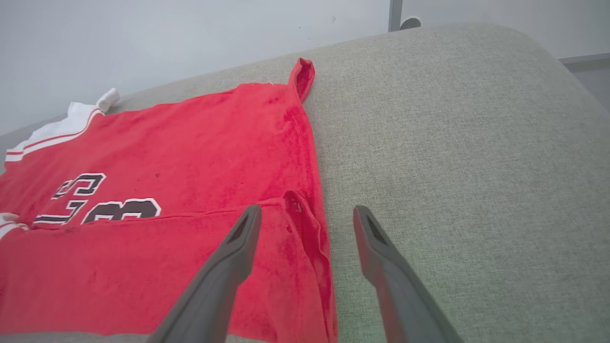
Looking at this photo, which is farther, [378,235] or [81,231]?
[81,231]

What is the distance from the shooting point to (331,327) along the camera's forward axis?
0.429 feet

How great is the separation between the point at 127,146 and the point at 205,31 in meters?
0.30

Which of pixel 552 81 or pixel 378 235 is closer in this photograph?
pixel 378 235

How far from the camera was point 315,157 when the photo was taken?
18.6cm

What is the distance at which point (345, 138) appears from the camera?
0.21 meters

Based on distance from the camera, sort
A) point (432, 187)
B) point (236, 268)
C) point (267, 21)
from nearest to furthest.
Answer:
point (236, 268), point (432, 187), point (267, 21)

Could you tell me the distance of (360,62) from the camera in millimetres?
277

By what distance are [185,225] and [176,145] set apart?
0.314 ft

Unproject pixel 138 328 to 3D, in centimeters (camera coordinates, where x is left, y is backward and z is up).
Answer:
(11.6, -15.8, -11.0)

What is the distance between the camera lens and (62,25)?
1.309 ft

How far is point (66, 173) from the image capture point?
257 mm

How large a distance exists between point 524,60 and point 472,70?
2.35 inches

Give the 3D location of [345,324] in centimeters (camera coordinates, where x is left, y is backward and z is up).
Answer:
(-2.5, -14.0, -9.2)

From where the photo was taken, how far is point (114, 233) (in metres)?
0.20

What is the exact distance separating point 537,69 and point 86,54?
725mm

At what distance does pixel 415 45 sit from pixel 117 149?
36.7 cm

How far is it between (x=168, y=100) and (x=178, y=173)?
0.478 ft

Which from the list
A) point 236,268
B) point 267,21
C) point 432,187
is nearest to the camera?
point 236,268

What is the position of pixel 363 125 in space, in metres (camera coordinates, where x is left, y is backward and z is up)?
(-0.054, -0.217, 0.044)

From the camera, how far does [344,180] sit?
18.7 cm

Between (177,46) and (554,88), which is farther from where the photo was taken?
(177,46)

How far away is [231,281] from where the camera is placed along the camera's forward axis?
73 millimetres
